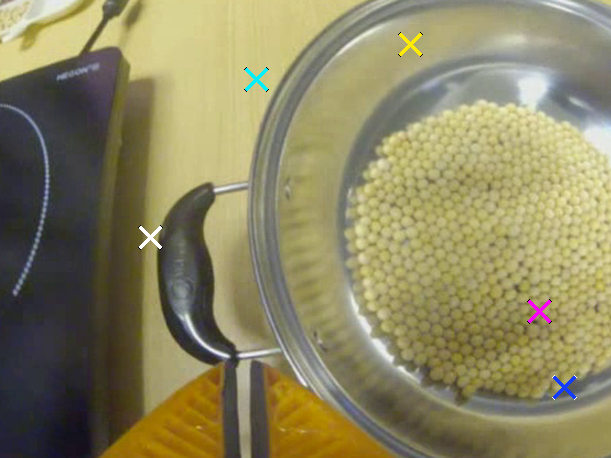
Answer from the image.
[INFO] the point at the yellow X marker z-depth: 217 mm
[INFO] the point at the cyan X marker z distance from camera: 296 mm
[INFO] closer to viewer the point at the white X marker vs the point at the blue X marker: the point at the blue X marker
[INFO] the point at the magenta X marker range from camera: 207 mm
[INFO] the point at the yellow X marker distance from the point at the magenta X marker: 180 mm
